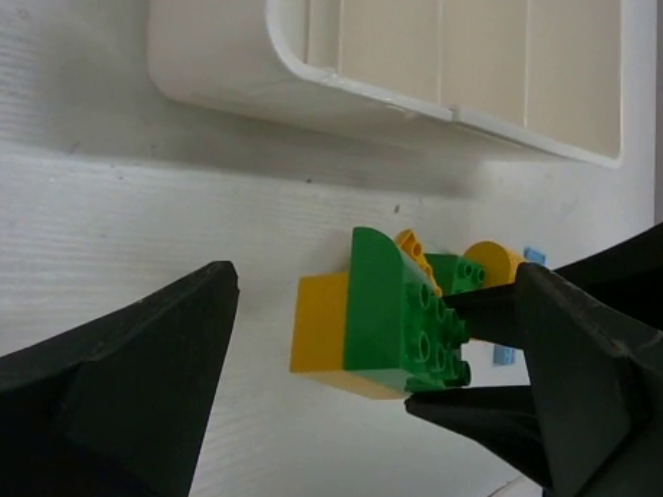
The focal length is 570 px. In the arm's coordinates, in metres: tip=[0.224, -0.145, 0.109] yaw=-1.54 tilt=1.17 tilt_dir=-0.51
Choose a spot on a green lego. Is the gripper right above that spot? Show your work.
Green lego: pixel (404, 339)
Spot straight below the gripper: (166, 258)
Error right in the picture ≈ 0.021 m
Error up in the picture ≈ -0.023 m
Picture right, in the arm's axes = (cos(yaw), sin(yaw)) = (cos(-1.54), sin(-1.54)) = (0.031, -1.000)
Picture up, in the arm's axes = (-sin(yaw), cos(yaw)) = (1.000, 0.031)
Move = error right · picture right + error up · picture up = 0.021 · (0.031, -1.000) + (-0.023) · (1.000, 0.031) = (-0.022, -0.022) m
Target = tip + move = (0.224, -0.145) + (-0.022, -0.022) = (0.202, -0.167) m
Distance to move = √((-0.022)² + (-0.022)²) = 0.031 m
Lined up (within 0.02 m)? 0.031 ≥ 0.02, so no
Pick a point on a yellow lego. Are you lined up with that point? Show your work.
Yellow lego: pixel (319, 329)
Spot straight below the gripper: (166, 258)
Error right in the picture ≈ 0.010 m
Error up in the picture ≈ -0.021 m
Picture right, in the arm's axes = (cos(yaw), sin(yaw)) = (cos(-1.54), sin(-1.54)) = (0.031, -1.000)
Picture up, in the arm's axes = (-sin(yaw), cos(yaw)) = (1.000, 0.031)
Move = error right · picture right + error up · picture up = 0.010 · (0.031, -1.000) + (-0.021) · (1.000, 0.031) = (-0.021, -0.011) m
Target = tip + move = (0.224, -0.145) + (-0.021, -0.011) = (0.203, -0.156) m
Distance to move = √((-0.021)² + (-0.011)²) = 0.024 m
Lined up (within 0.02 m)? 0.024 ≥ 0.02, so no
